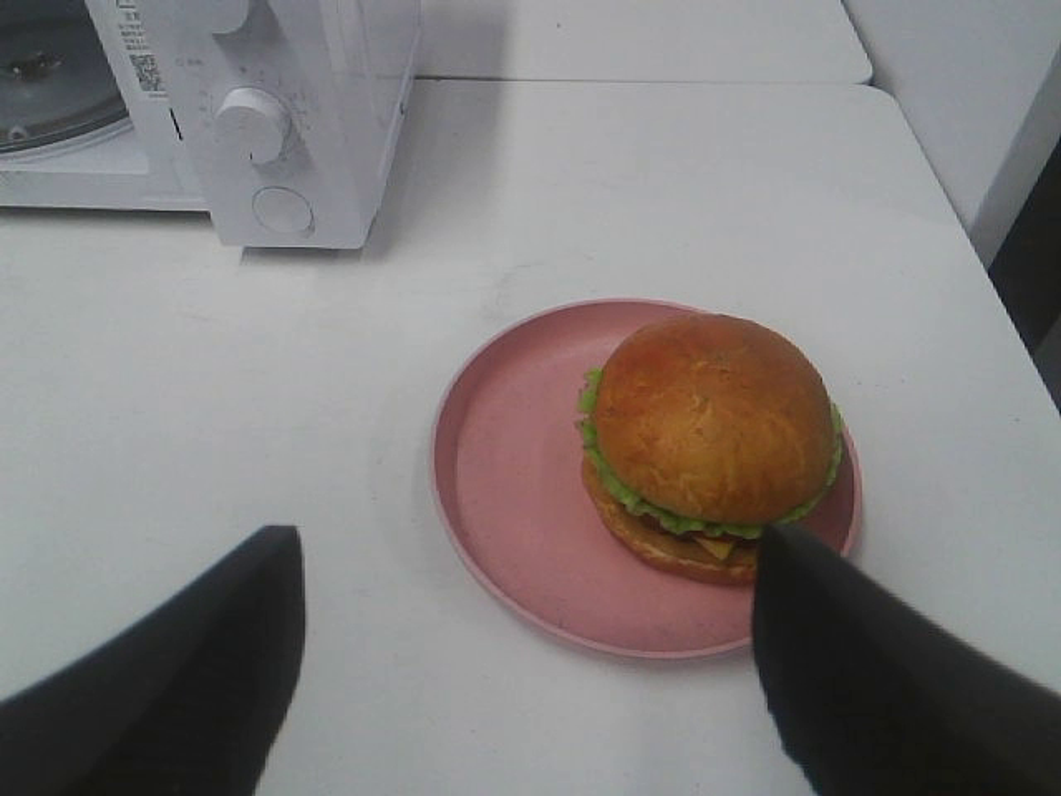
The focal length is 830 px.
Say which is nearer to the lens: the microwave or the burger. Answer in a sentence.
Between the microwave and the burger, the one that comes first in depth is the burger.

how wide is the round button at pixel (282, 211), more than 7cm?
no

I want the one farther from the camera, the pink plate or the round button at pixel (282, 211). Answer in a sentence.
In this photo, of the pink plate and the round button at pixel (282, 211), the more distant one is the round button.

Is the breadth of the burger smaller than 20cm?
yes

